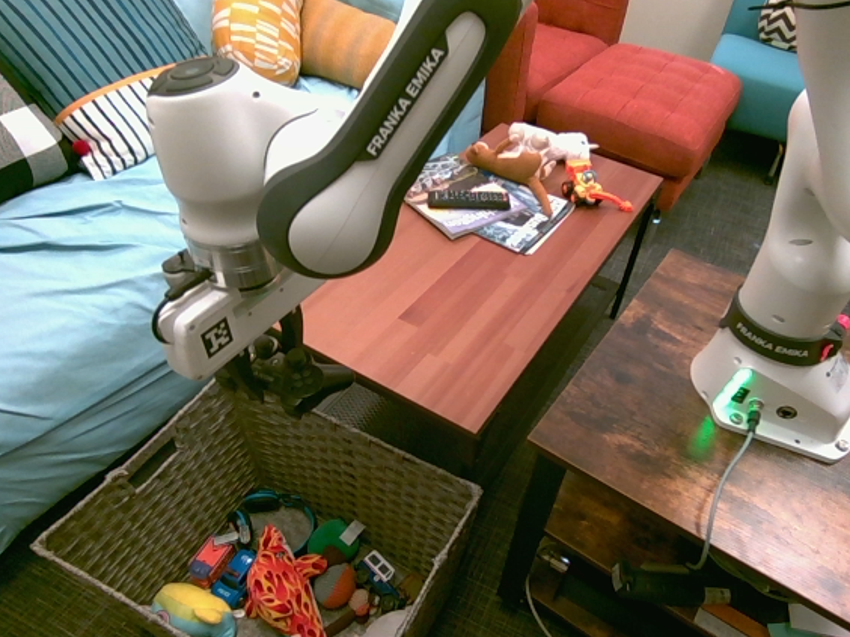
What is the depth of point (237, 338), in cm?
58.2
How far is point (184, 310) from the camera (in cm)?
52.2
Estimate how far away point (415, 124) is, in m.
0.412
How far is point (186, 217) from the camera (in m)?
0.505
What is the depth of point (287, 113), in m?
0.476
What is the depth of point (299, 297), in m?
0.643
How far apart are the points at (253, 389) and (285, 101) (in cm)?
31.2
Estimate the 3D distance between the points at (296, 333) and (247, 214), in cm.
19.6
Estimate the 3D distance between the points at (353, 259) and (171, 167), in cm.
16.5
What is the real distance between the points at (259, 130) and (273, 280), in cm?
15.1
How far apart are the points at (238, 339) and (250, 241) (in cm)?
11.2
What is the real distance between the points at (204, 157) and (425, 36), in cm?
19.9
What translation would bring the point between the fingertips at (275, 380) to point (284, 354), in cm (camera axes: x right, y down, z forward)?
0.9, -3.0, 0.5
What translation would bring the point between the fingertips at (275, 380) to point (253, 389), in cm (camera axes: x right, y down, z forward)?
-0.8, 0.8, -4.5
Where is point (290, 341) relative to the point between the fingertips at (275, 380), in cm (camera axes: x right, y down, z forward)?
2.4, -4.5, -2.1
